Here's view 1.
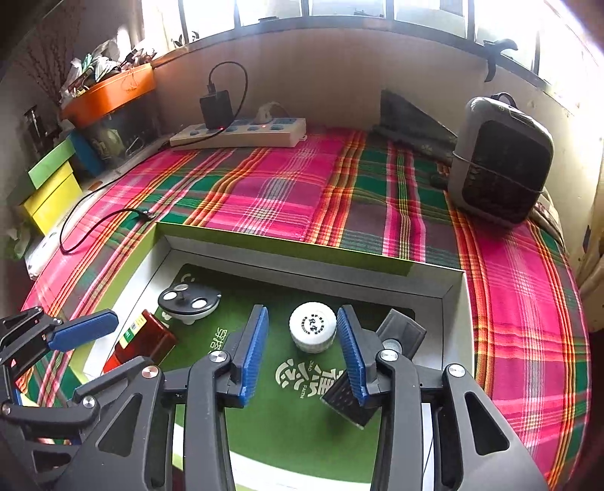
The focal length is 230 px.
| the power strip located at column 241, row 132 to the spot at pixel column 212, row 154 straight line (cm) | 5.9 |
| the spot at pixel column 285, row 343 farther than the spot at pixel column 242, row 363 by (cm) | 6.3 |
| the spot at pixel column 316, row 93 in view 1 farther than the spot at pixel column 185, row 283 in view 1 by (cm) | 17.7 |
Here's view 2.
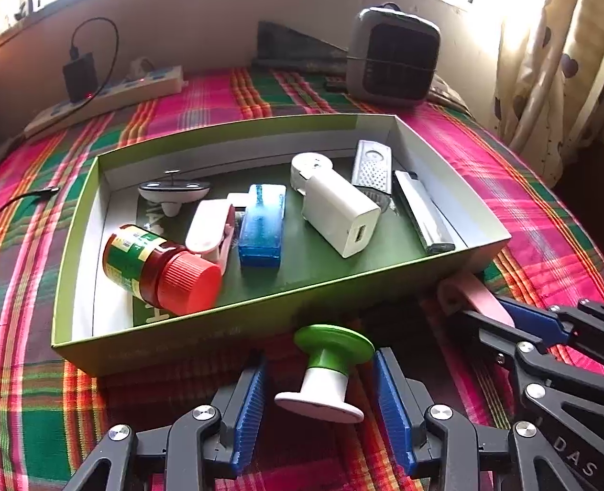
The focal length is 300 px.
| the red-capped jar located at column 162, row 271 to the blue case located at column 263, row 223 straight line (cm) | 6.0 |
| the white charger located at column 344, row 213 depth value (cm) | 14.6 |
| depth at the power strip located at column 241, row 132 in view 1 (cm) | 32.2 |
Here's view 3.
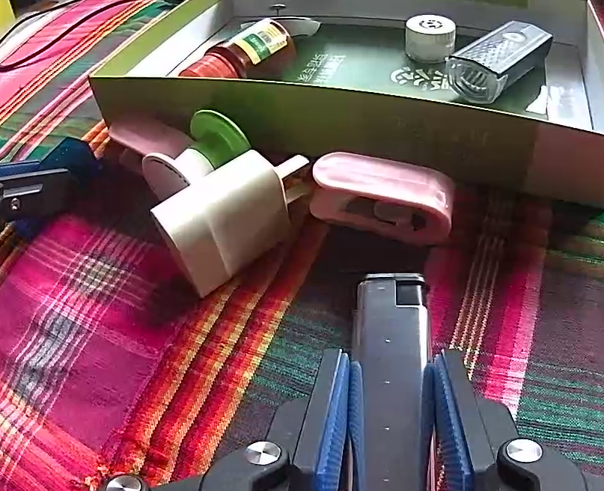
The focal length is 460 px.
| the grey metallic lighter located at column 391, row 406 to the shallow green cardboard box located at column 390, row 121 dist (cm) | 9.9 |
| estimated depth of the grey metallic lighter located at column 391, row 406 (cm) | 10.9 |
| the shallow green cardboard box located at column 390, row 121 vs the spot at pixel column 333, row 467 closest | spot at pixel column 333, row 467 |
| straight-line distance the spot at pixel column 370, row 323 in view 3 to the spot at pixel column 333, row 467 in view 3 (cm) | 5.1 |
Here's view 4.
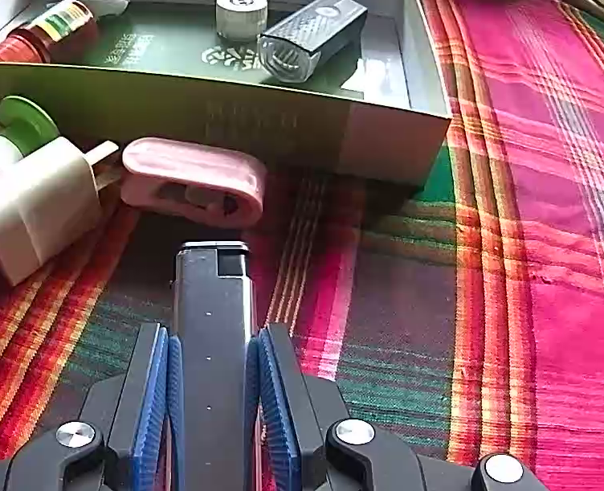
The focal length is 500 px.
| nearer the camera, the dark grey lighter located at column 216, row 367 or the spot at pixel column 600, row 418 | dark grey lighter located at column 216, row 367 |
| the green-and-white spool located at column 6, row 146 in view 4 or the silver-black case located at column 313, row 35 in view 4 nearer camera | green-and-white spool |
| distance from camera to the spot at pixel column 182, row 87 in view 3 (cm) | 18.2 |
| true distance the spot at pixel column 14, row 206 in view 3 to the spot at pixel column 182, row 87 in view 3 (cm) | 8.6 |
